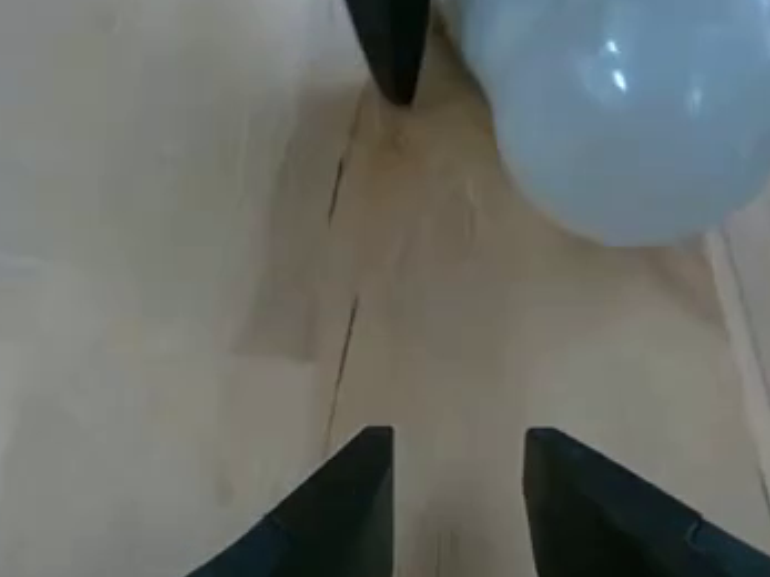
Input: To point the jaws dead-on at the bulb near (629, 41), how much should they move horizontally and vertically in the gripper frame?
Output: right 1.2 in and up 2.4 in
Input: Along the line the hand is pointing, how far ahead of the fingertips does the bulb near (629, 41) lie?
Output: 1.6 in
